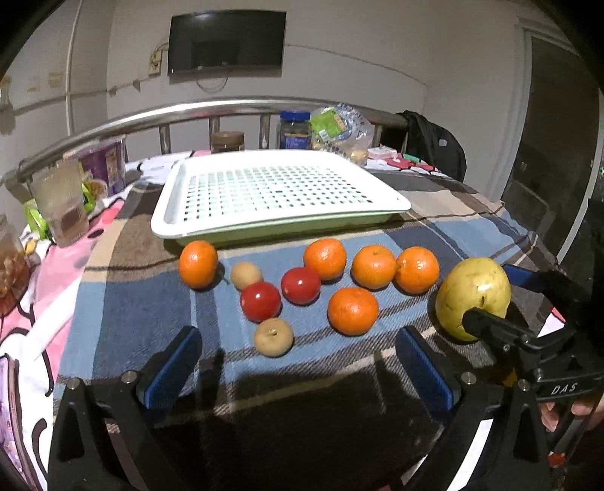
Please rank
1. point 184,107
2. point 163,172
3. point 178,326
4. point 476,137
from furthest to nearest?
point 476,137 → point 184,107 → point 163,172 → point 178,326

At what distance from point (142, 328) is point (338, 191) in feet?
1.020

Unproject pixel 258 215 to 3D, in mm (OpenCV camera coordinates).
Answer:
(-38, -42, 213)

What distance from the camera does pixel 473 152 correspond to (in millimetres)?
1357

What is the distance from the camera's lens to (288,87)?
4.318 feet

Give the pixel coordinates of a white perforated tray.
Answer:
[389,204]

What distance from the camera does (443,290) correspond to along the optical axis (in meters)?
0.160

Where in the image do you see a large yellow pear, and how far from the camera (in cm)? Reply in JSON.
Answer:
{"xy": [474, 291], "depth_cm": 13.0}

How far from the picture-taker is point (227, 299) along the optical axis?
0.592 feet

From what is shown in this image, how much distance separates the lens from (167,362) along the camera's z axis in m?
0.074

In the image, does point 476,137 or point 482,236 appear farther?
point 476,137

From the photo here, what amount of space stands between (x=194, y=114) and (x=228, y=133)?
0.178 metres

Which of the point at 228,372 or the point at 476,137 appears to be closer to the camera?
the point at 228,372

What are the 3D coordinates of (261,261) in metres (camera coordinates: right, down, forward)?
(-0.035, 0.001, 0.220)

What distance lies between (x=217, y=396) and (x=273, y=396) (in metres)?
0.035

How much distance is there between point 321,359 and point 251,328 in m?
0.055

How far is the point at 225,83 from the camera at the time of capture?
1.168m

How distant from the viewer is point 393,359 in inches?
5.86

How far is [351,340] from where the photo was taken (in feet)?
0.532
